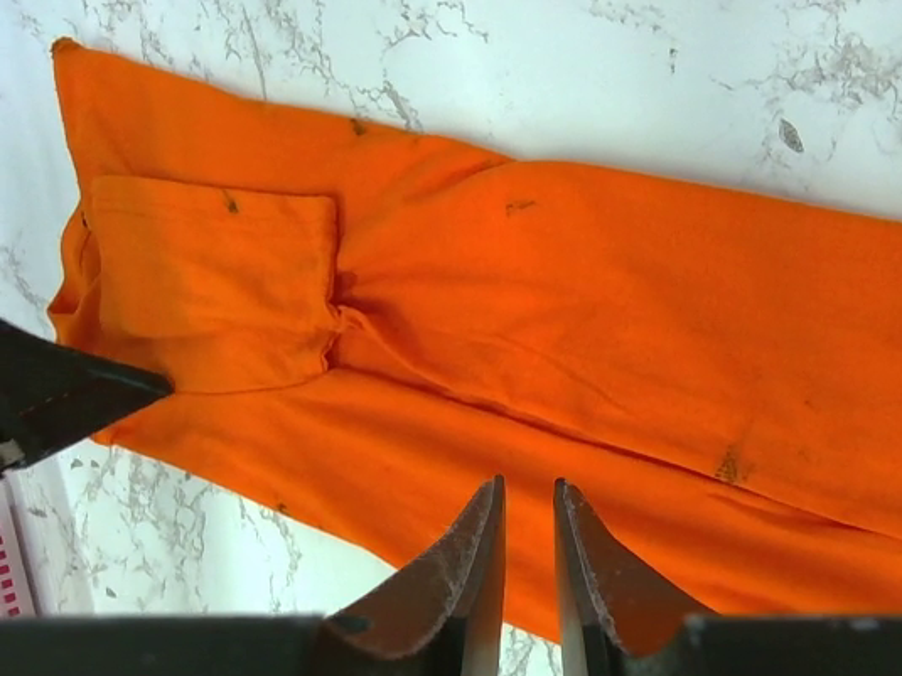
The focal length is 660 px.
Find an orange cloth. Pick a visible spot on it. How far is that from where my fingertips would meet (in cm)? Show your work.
Where the fingertips would meet: pixel (527, 498), depth ~ 14.9 cm
Orange cloth: pixel (811, 405), depth ~ 24.6 cm
Ahead = object depth - fingertip depth = 24.6 - 14.9 = 9.7 cm
Right of the fingertips ~ 10.5 cm
Down from the fingertips ~ -2.1 cm
Total distance = sqrt(ahead**2 + right**2 + down**2) = sqrt(9.7**2 + 10.5**2 + (-2.1)**2) = 14.4 cm
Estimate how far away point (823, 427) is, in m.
0.24
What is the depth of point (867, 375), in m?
0.24
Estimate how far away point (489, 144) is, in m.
0.29
